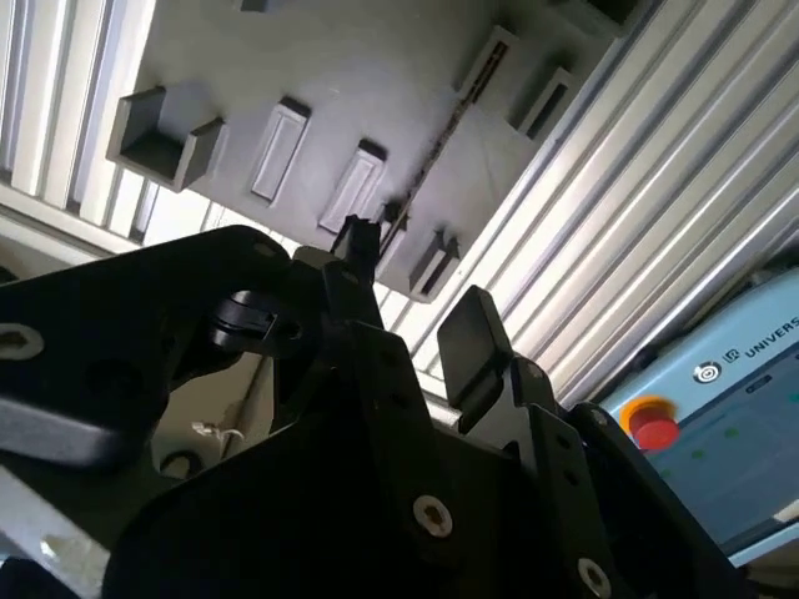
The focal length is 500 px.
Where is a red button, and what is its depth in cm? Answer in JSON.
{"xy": [653, 429], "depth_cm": 32.2}
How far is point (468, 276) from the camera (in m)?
0.325
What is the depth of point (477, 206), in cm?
29.2
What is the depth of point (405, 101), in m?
0.263
